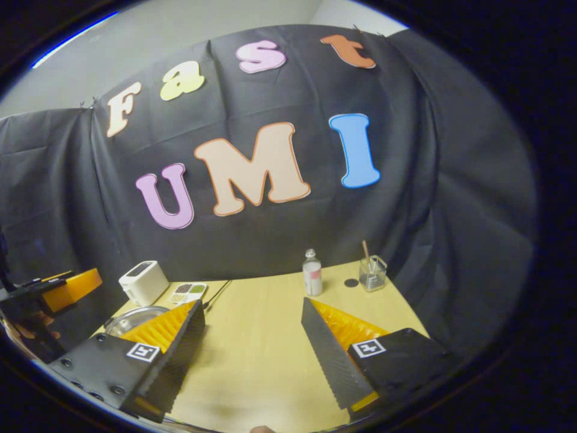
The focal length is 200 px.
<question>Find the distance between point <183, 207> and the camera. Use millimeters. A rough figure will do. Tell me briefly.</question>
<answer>Its depth is about 692 mm.</answer>
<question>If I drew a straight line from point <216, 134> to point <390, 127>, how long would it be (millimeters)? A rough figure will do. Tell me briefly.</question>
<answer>~715 mm</answer>
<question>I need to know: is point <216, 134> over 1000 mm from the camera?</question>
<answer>No.</answer>
